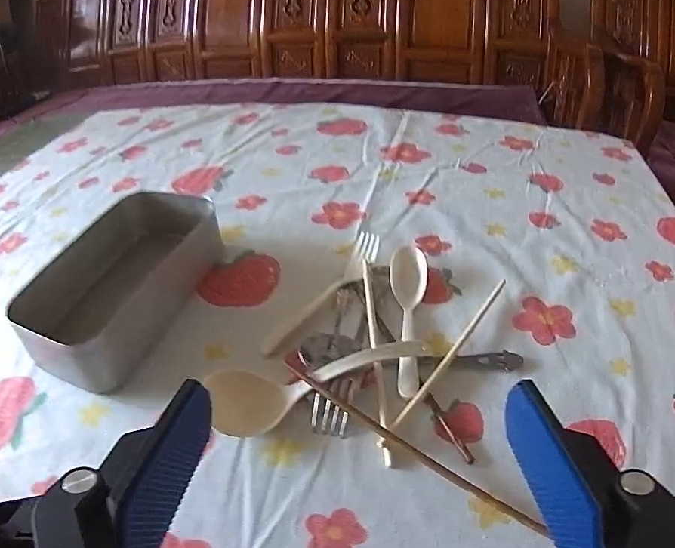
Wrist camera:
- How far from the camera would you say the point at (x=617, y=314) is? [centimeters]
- 35.8 centimeters from the camera.
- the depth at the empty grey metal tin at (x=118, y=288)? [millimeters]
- It's 416 millimeters away.
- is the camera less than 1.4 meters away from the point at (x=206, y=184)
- Yes
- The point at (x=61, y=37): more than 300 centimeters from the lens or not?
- No
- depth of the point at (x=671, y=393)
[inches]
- The point at (x=671, y=393) sits about 11.2 inches away.
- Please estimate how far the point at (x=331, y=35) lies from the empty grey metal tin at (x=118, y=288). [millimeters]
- Approximately 1179 millimeters.
